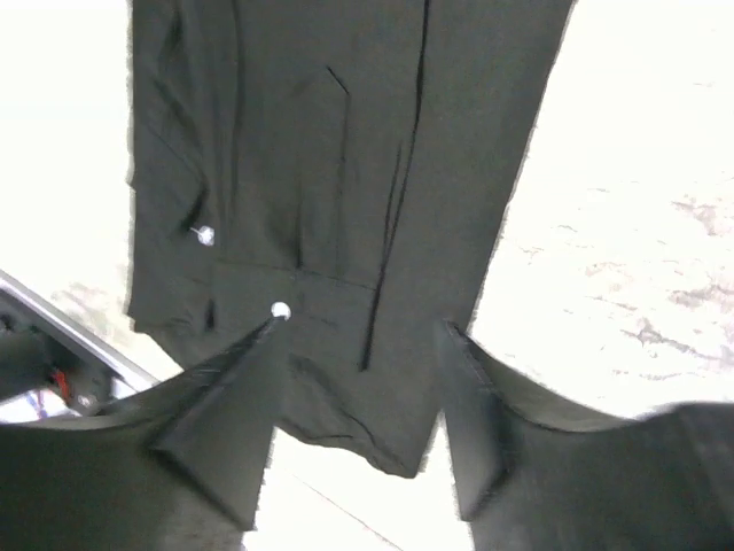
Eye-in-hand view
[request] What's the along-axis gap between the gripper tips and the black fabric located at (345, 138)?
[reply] 13 centimeters.
